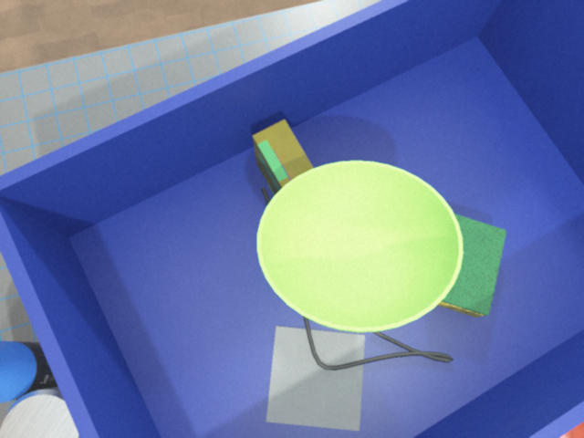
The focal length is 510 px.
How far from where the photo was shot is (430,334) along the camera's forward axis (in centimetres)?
57.2

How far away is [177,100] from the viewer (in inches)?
17.65

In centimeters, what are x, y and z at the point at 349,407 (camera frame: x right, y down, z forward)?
(6.1, 20.3, 54.6)

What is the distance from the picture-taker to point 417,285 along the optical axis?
450 mm

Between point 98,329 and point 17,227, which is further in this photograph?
point 98,329

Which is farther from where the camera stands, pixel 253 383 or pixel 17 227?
pixel 253 383

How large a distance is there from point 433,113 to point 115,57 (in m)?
0.411

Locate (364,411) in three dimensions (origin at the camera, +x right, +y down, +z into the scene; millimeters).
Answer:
(79, 208, 548)

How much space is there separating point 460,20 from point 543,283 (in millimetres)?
324

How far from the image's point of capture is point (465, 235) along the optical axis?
569mm

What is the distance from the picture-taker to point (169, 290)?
571 mm

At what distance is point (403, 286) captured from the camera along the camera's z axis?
45.9cm

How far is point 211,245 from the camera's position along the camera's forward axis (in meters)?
0.586

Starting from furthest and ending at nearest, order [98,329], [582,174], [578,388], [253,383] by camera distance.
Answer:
[582,174]
[253,383]
[98,329]
[578,388]

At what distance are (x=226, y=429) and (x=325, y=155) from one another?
331mm

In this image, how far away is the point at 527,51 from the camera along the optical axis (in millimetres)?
606

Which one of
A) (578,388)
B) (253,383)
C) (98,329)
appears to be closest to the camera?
(578,388)

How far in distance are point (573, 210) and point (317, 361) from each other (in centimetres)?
36.4

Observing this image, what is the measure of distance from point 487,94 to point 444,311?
0.944 feet

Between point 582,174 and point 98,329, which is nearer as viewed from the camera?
point 98,329

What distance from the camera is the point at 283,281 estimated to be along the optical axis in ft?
1.457

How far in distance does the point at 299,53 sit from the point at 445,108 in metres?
0.258

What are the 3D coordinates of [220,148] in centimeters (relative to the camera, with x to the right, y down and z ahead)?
(-8.1, -8.0, 57.3)
